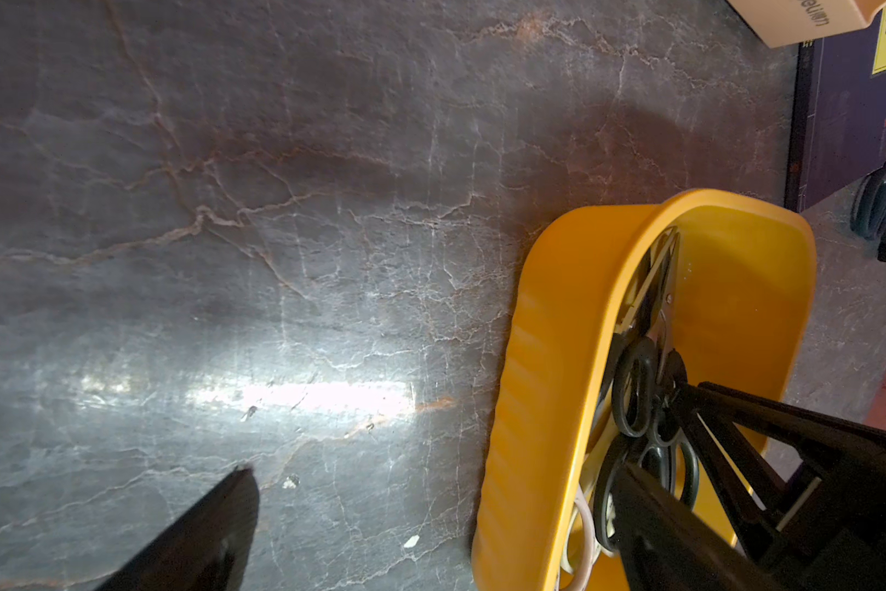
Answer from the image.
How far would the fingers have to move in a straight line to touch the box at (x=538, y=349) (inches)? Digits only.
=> 3.3
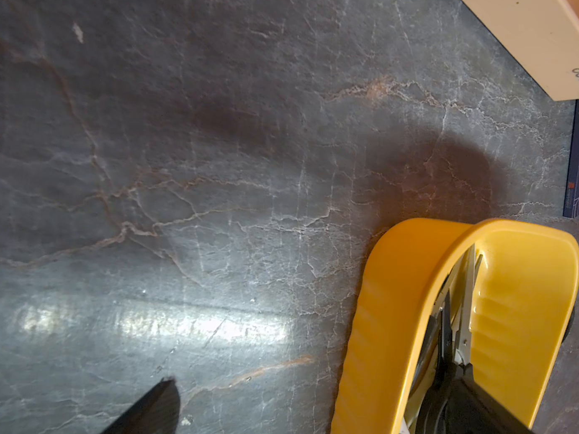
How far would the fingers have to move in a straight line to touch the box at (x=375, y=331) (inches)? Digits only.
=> 3.1
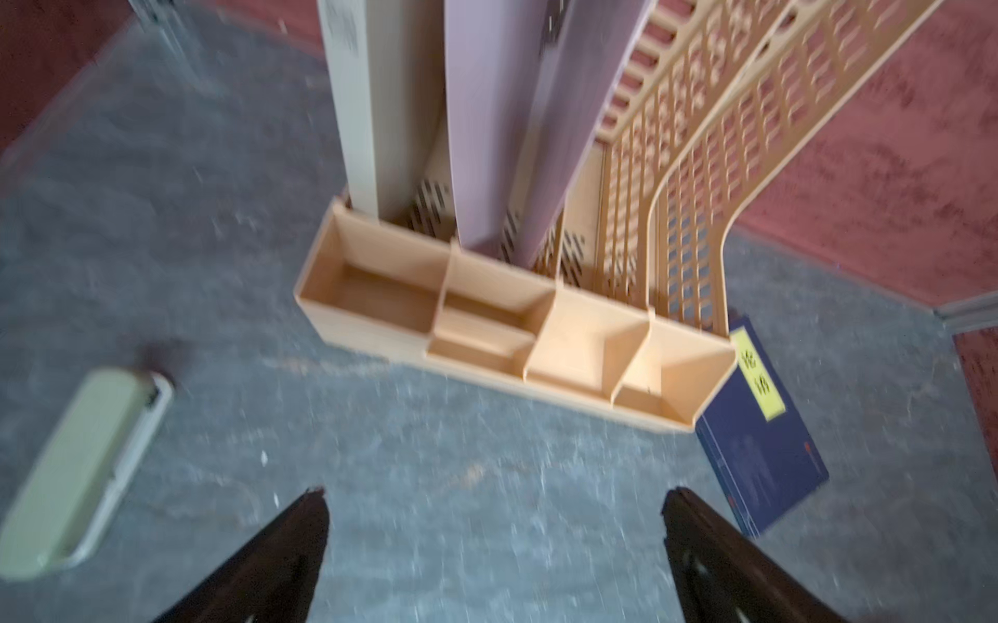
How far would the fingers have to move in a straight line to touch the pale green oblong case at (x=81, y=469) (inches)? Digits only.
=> 10.1
